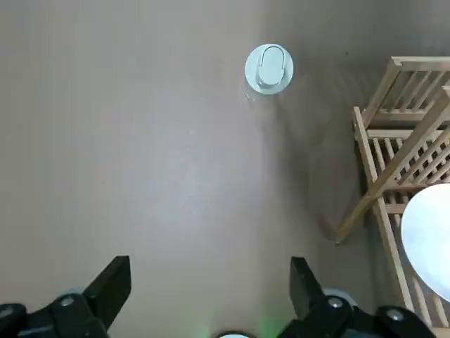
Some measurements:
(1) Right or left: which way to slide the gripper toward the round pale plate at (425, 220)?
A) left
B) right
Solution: B) right
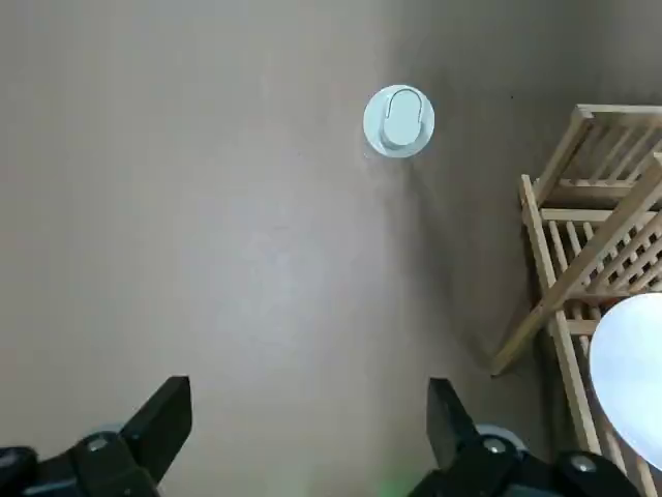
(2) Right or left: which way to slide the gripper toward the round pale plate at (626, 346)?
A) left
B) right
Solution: B) right
